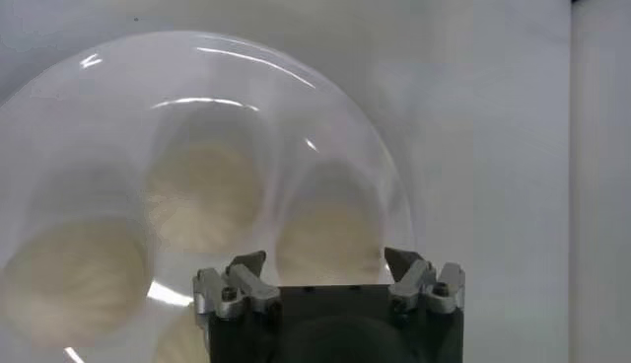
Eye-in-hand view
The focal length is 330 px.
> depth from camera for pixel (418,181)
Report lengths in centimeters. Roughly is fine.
28 cm
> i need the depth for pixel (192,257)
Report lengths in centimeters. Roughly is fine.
25 cm
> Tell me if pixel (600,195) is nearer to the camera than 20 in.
Yes
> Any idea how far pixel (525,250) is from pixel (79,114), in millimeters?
381 mm
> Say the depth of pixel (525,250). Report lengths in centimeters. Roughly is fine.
30 cm
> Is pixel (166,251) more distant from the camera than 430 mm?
No
